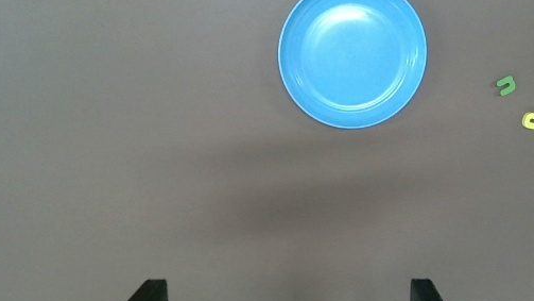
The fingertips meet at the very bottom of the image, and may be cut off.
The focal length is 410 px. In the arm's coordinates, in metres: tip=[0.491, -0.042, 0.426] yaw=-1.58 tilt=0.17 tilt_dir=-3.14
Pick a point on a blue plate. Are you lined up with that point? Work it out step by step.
Blue plate: at (351, 52)
Going straight down, the gripper lands at: (308, 100)
Offset right in the image ≈ 0.061 m
Offset up in the image ≈ 0.064 m
Image right, in the arm's axes = (cos(yaw), sin(yaw)) = (cos(-1.58), sin(-1.58)) = (-0.009, -1.000)
Image up, in the arm's axes = (-sin(yaw), cos(yaw)) = (1.000, -0.009)
Move = offset right × image right + offset up × image up = 0.061 × (-0.009, -1.000) + 0.064 × (1.000, -0.009) = (0.063, -0.062) m
Goal = tip + move = (0.491, -0.042) + (0.063, -0.062) = (0.554, -0.104) m
Length of the move = √(0.063² + (-0.062)²) = 0.088 m
Lined up (within 0.02 m)? 0.088 ≥ 0.02, so no
